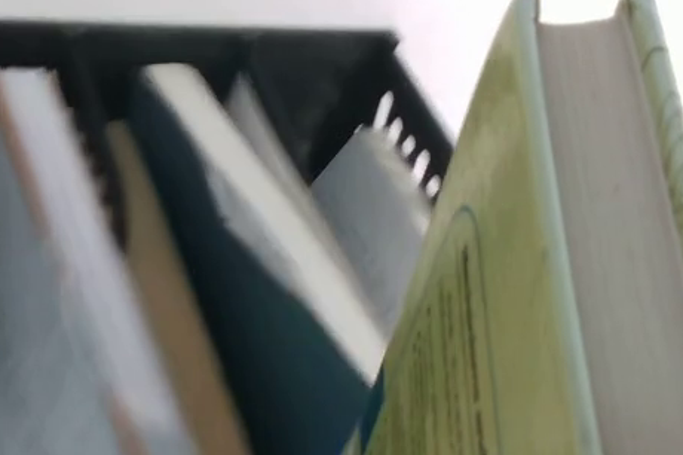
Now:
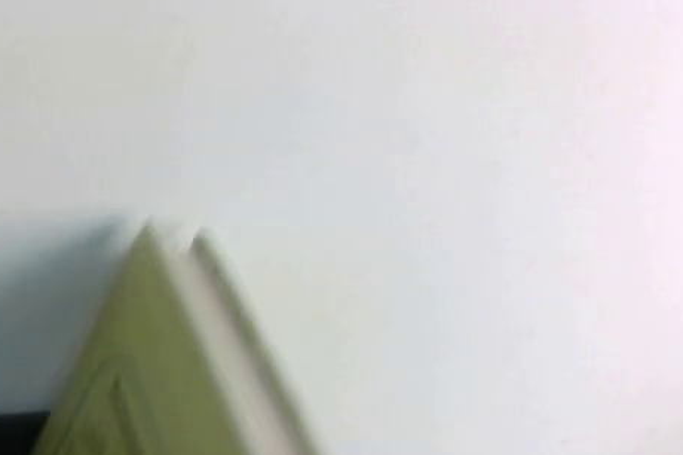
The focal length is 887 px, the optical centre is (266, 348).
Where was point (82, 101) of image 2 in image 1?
out of view
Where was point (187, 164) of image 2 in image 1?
out of view
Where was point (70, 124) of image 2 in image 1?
out of view
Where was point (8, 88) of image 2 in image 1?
out of view
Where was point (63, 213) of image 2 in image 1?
out of view
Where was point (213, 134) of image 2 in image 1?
out of view
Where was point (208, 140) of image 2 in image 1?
out of view
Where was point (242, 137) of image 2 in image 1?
out of view
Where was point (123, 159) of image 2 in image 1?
out of view
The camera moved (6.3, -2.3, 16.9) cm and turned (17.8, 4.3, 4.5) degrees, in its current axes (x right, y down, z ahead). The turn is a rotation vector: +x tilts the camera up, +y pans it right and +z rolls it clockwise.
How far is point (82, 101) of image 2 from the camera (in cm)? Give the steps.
Match in image 1: out of view, so can't triangulate
Estimated depth ~ 23.2 cm
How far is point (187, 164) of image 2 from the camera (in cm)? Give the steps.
Match in image 1: out of view, so can't triangulate
Estimated depth ~ 25.7 cm
